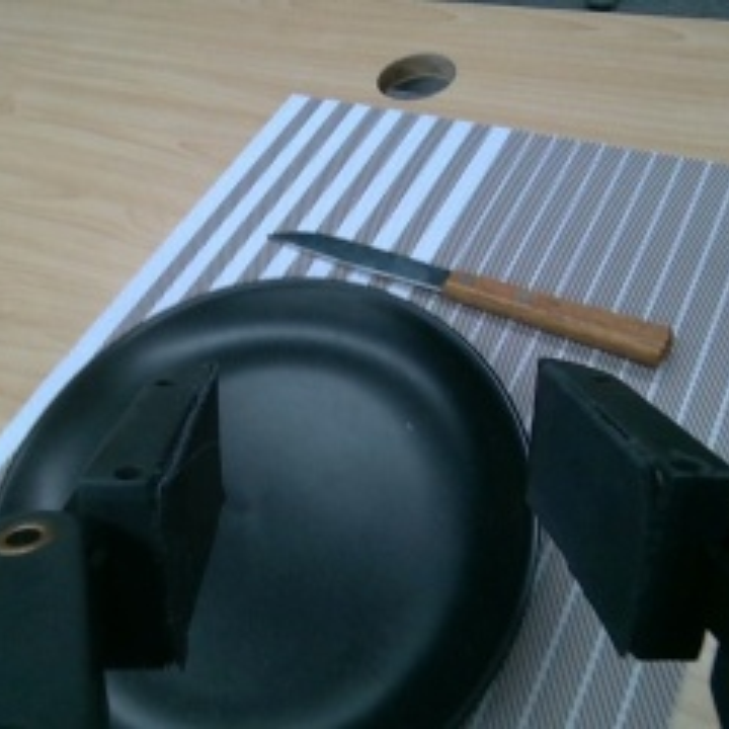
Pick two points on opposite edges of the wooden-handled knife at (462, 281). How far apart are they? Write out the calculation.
Physical size ≈ 17.7 cm
Opposite edges: (320, 234), (668, 350)
Size in the image = sqrt((668 - 320)^2 + (350 - 234)^2) = 367 px
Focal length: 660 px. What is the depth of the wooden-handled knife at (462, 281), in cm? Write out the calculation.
Distance from the camera = focal length * physical size / size in the image = 660 * 17.7 / 367 = 31.8 cm
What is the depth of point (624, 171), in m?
0.33
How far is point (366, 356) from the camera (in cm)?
28.9
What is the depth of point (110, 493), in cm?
6.9
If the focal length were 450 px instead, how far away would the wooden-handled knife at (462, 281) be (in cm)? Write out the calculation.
Distance from the camera = focal length * physical size / size in the image = 450 * 17.7 / 367 = 21.7 cm
